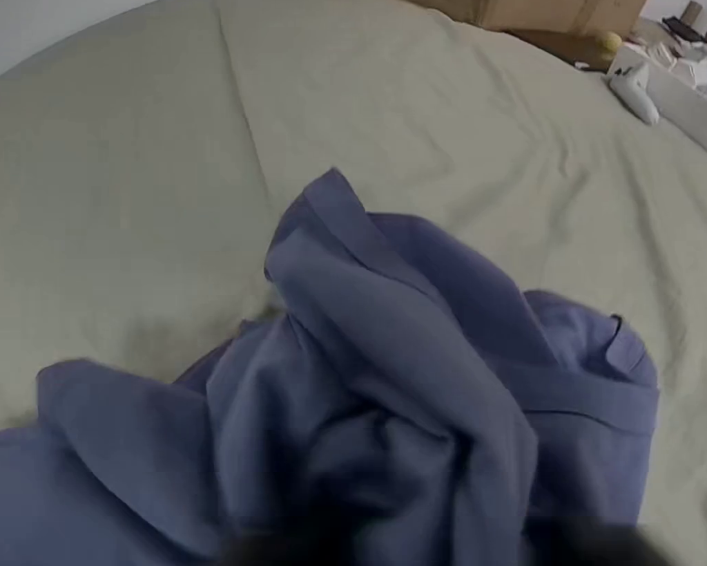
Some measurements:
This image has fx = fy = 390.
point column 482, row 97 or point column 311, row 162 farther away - point column 482, row 97
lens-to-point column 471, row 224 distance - 22.2 cm
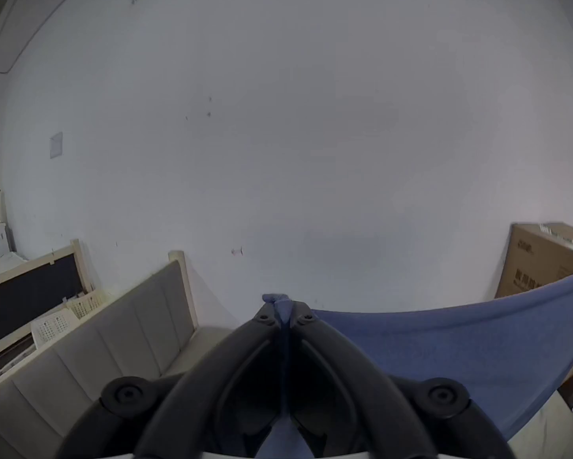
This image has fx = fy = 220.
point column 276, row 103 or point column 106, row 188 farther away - point column 106, row 188
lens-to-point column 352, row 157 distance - 72.8 cm
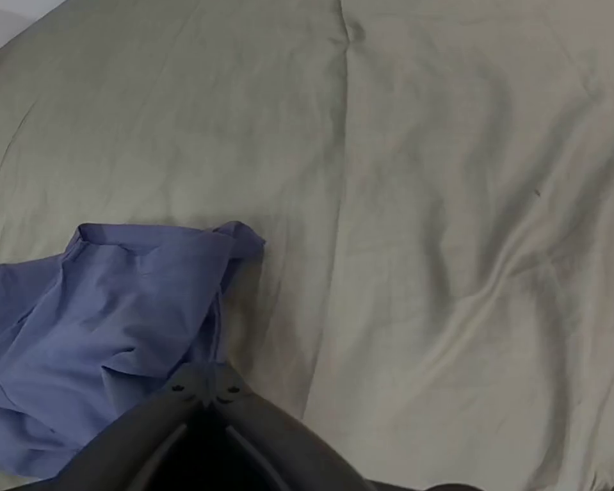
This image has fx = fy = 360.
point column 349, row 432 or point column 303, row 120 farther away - point column 303, row 120
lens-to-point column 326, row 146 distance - 26.7 cm
